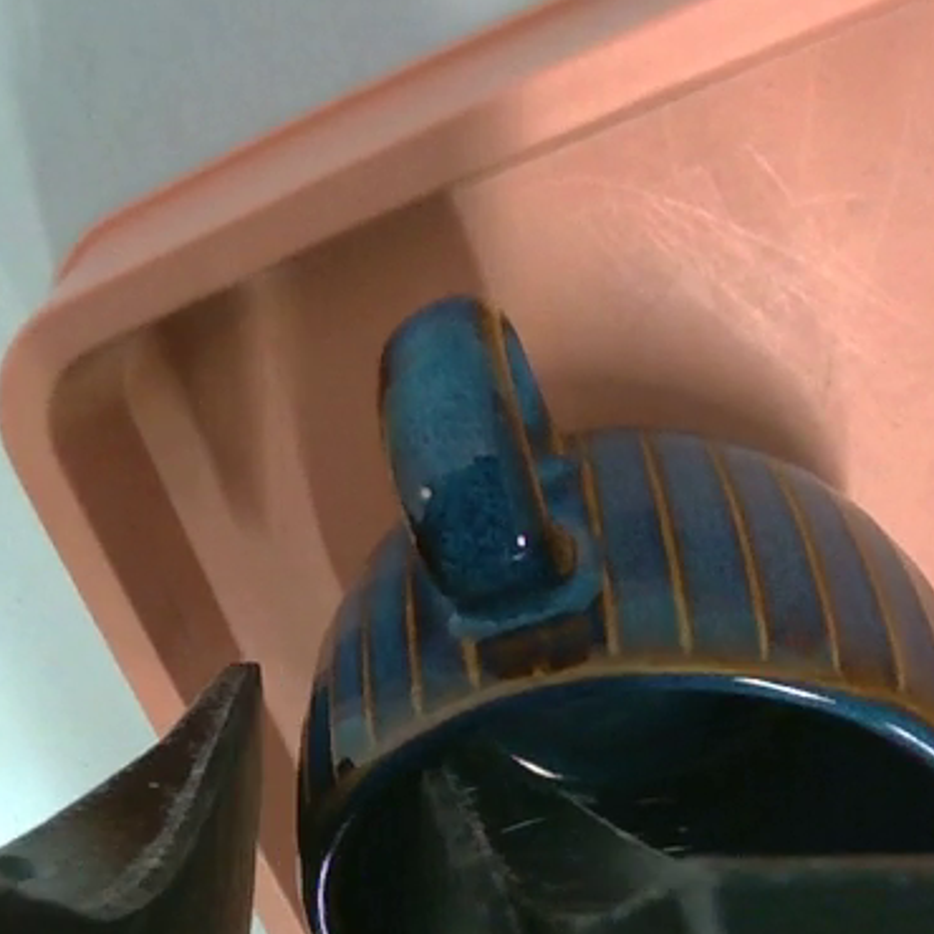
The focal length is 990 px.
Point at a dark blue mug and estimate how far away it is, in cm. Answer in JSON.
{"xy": [665, 617], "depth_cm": 9.8}
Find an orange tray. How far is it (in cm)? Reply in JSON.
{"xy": [801, 213], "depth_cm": 13.5}
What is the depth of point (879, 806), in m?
0.124
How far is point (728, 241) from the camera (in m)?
0.138
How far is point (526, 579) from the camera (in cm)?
9.7
